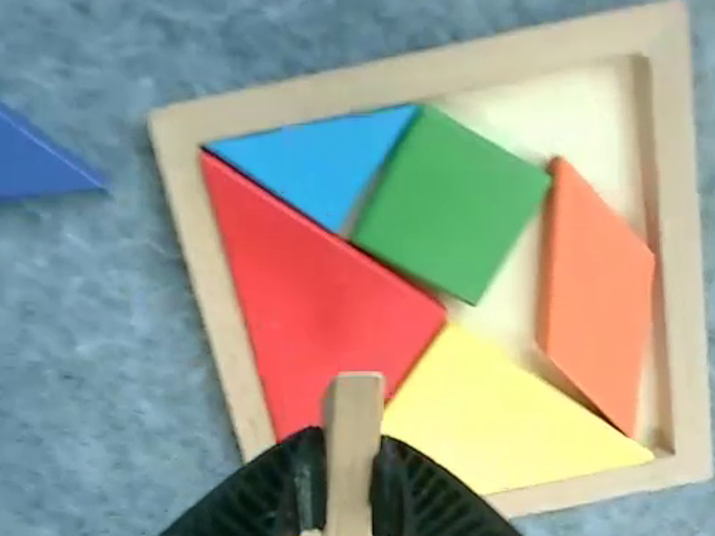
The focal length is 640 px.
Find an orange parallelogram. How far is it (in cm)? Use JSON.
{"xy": [597, 295], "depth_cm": 15.7}
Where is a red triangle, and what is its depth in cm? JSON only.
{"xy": [317, 302], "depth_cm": 15.4}
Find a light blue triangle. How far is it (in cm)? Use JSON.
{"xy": [317, 151], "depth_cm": 14.4}
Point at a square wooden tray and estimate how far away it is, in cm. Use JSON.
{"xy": [415, 83], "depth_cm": 14.2}
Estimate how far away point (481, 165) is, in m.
0.15
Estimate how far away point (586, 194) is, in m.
0.15
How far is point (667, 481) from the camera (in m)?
0.17
